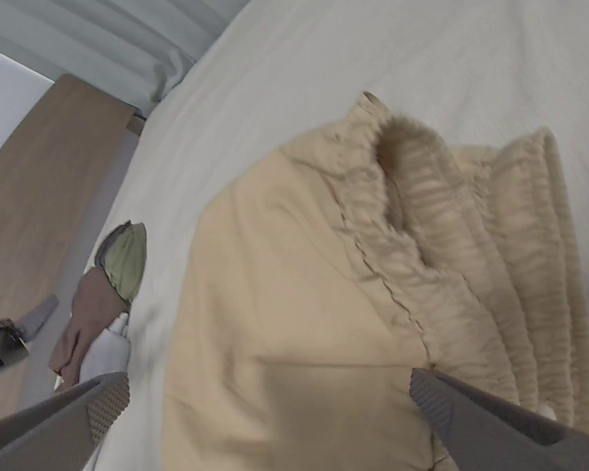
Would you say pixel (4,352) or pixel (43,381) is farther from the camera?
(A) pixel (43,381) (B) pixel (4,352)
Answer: (A) pixel (43,381)
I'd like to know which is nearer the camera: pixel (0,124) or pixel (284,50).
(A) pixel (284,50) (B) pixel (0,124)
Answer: (A) pixel (284,50)
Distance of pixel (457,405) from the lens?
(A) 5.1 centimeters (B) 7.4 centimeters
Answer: (B) 7.4 centimeters
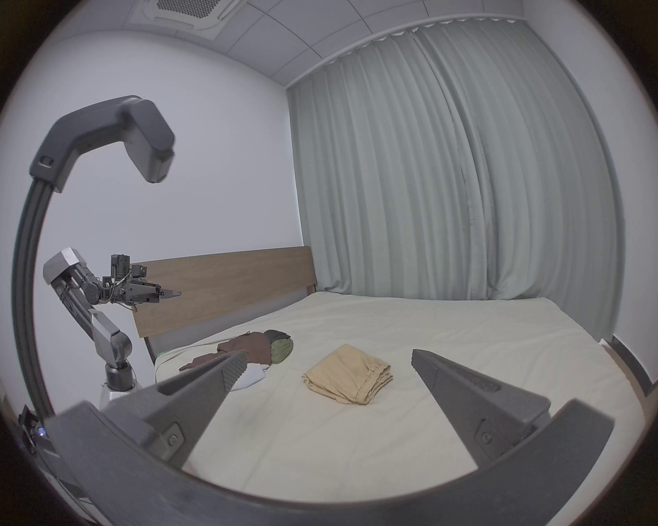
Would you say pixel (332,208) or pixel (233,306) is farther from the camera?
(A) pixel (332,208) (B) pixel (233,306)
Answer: (A) pixel (332,208)
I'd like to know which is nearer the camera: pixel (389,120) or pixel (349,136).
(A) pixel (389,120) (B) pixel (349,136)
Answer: (A) pixel (389,120)
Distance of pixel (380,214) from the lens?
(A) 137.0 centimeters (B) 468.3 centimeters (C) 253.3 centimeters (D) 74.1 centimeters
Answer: (A) 137.0 centimeters
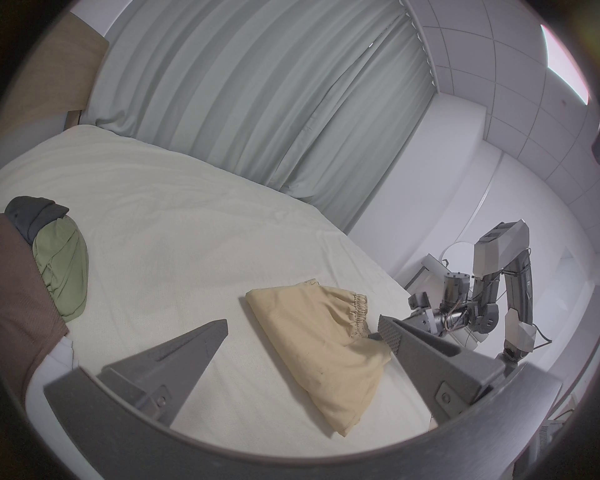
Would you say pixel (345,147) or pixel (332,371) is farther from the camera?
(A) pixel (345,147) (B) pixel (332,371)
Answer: (A) pixel (345,147)
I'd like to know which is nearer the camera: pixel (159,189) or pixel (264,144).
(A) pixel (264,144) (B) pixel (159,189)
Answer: (B) pixel (159,189)
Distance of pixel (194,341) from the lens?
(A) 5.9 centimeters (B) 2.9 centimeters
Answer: (A) 5.9 centimeters
